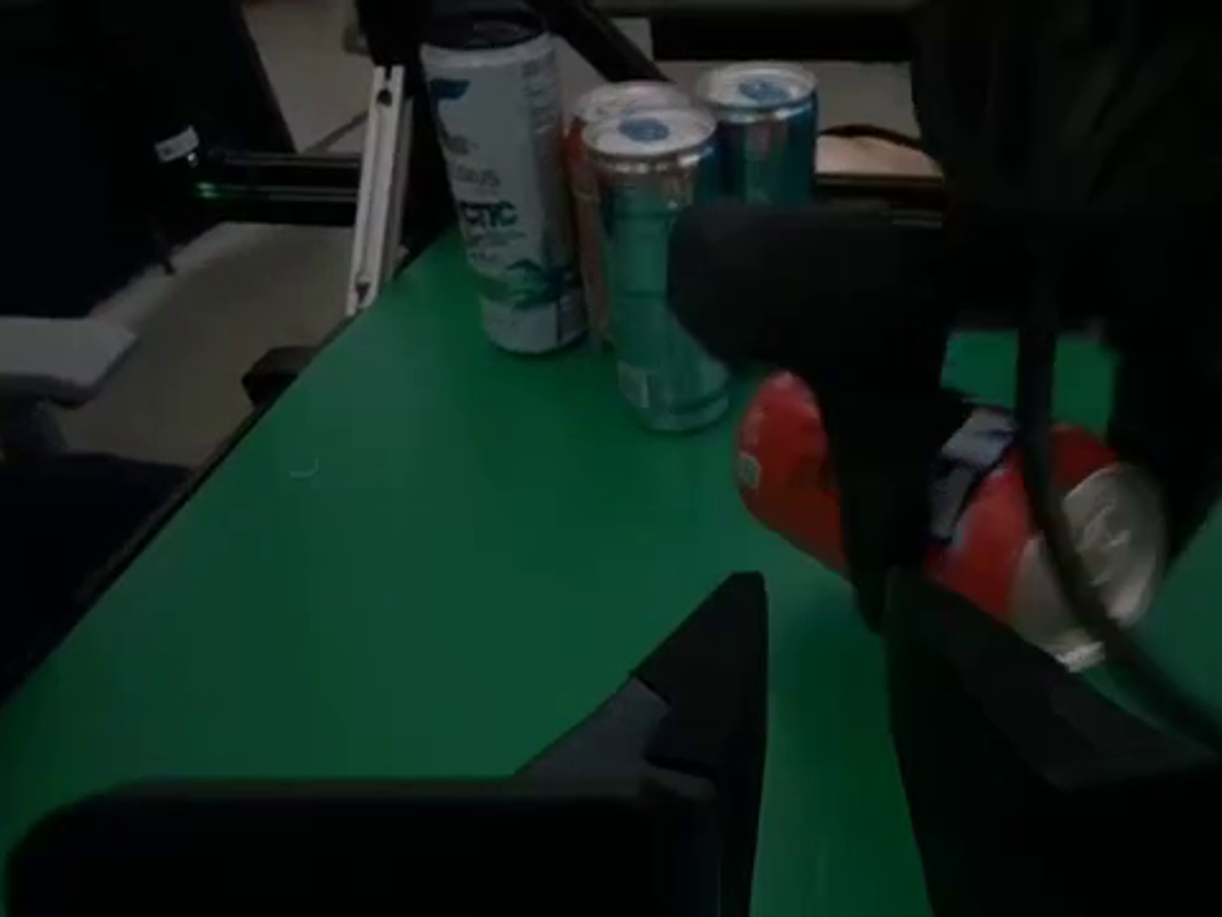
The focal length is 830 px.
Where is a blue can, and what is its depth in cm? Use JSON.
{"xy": [653, 151], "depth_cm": 31.3}
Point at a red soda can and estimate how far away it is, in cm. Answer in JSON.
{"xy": [612, 100], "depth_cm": 36.4}
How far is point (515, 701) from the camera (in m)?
0.287
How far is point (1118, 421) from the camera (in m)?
0.223
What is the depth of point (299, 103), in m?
3.038
